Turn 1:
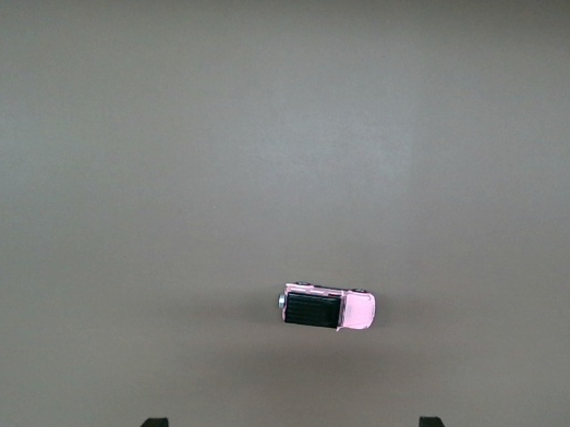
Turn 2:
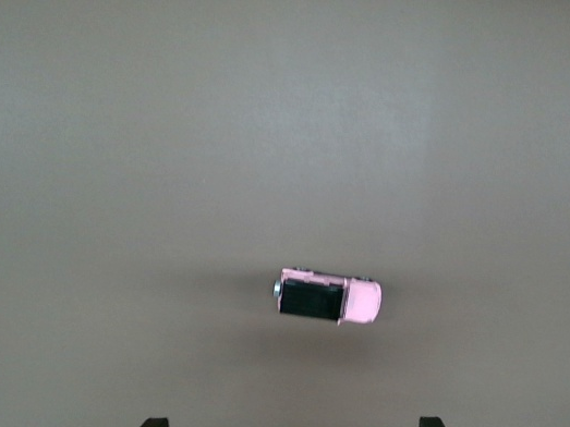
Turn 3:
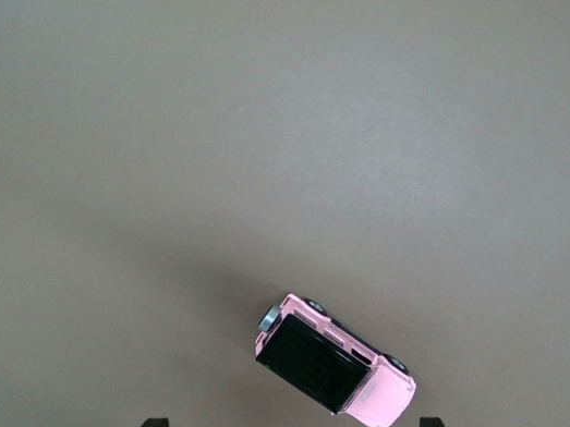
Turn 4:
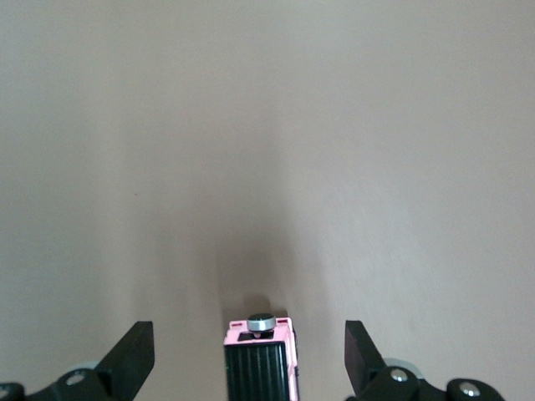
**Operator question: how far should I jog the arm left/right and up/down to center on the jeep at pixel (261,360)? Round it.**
Go 0.00 m to the right and 0.04 m down.

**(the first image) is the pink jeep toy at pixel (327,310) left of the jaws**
no

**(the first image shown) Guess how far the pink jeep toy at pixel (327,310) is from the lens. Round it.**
0.56 m.

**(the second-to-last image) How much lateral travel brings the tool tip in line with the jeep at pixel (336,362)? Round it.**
Close to 0.02 m to the right.

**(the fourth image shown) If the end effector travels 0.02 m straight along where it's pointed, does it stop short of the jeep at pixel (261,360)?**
yes

